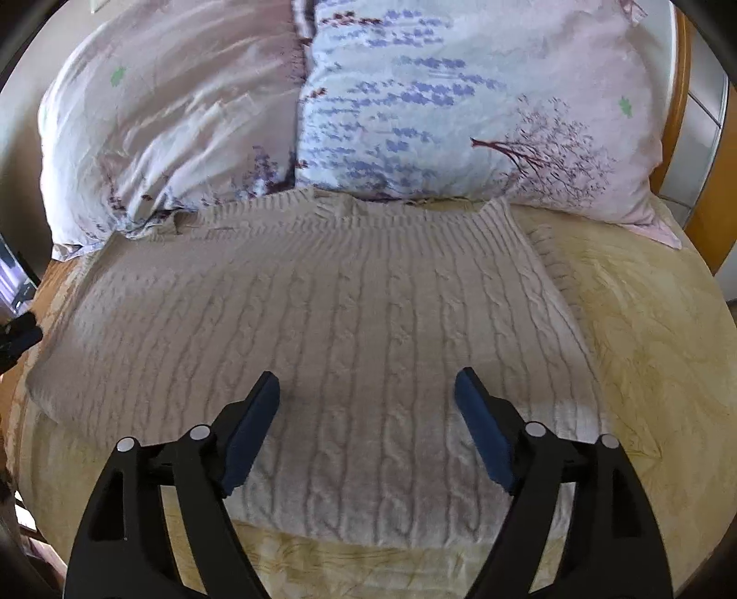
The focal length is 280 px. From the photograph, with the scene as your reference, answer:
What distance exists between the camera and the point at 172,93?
0.583 ft

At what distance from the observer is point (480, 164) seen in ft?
0.641

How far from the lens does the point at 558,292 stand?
150 millimetres

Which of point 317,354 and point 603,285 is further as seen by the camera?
point 603,285

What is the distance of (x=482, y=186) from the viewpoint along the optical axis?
0.211 metres

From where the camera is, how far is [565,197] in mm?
200

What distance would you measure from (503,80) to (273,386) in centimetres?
25.5

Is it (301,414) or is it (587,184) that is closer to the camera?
(301,414)

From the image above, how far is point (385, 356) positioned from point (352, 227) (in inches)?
4.71

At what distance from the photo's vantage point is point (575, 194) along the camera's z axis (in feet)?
0.636

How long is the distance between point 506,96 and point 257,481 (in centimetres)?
28.9

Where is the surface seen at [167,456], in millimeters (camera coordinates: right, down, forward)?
(-59, 47, 58)

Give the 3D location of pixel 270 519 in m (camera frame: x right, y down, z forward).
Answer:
(-0.041, 0.093, 0.087)

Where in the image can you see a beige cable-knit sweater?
(323, 314)

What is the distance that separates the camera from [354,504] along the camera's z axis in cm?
9.1

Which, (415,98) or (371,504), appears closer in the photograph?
(371,504)

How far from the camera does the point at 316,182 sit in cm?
23.3

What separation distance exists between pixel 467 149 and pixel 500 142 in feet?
0.095
